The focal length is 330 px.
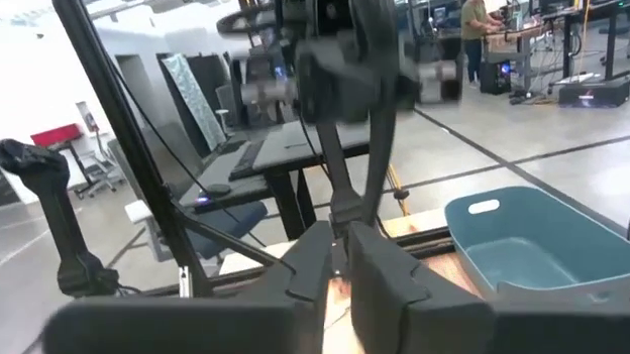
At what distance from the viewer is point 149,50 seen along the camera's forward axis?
5024mm

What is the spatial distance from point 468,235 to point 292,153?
2.139 feet

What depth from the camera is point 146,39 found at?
195.83 inches

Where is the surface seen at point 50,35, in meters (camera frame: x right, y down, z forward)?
(-3.636, -1.949, 4.457)

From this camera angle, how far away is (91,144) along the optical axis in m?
5.029

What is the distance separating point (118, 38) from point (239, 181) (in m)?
4.921

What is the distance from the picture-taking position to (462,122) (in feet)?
13.490

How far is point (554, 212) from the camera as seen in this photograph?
57.0 centimetres

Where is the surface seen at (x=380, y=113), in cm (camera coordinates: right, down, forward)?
(3.9, -3.8, 19.8)

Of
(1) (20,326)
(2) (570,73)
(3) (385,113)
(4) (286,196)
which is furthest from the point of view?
(2) (570,73)

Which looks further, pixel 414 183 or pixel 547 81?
pixel 547 81

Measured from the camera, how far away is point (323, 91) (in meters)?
0.230

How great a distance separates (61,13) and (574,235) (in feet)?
2.954

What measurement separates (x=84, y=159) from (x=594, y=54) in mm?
7545

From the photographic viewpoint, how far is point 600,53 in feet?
14.449

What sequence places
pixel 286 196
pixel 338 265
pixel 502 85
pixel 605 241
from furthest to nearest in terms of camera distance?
pixel 502 85, pixel 286 196, pixel 338 265, pixel 605 241

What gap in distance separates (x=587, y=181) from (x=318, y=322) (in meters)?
2.947

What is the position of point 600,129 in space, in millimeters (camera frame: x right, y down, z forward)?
(2602, -433, 2971)

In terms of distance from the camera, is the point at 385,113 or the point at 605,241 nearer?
the point at 385,113

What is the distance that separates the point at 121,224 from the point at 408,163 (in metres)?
3.232

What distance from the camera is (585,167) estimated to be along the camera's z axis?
8.059 feet

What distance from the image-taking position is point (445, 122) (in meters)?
4.265

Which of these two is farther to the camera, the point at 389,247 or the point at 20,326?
the point at 20,326
